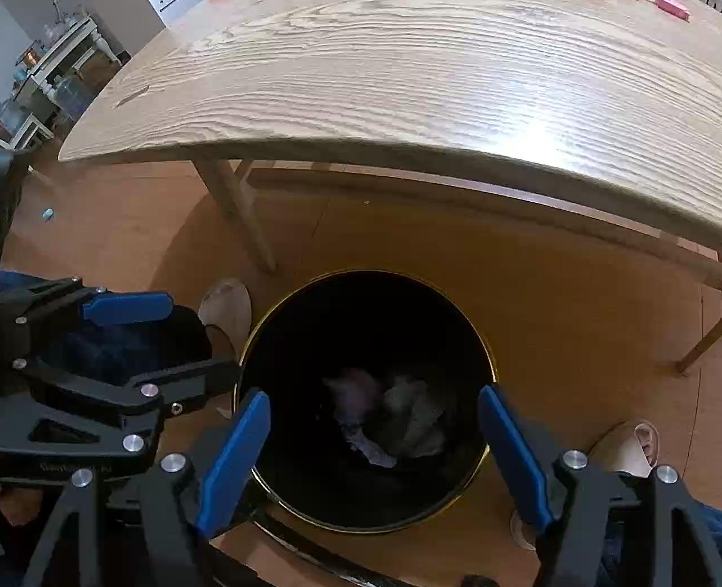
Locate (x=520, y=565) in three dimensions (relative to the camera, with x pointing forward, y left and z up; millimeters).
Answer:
(357, -234, -407)

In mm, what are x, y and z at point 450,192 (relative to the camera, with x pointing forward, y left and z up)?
(364, -99, 113)

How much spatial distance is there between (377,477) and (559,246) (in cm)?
47.8

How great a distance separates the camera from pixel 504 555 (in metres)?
0.369

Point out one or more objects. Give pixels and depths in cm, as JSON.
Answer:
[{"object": "wooden table", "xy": [459, 76], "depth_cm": 14.1}]

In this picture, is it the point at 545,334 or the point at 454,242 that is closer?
the point at 545,334

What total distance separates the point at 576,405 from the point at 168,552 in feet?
1.797

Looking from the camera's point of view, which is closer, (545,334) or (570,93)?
(570,93)

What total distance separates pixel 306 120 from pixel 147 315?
0.470 ft

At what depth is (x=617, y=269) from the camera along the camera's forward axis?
1.588 feet

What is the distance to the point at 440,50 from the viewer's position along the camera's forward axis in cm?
15.4

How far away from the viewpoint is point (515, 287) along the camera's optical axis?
52.5cm

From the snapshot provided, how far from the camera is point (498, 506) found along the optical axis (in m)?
0.405

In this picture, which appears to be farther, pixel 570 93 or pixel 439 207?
pixel 439 207

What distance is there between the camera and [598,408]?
42.0cm

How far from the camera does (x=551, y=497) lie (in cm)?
6.1

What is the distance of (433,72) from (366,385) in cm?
42.5

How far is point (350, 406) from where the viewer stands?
1.614ft
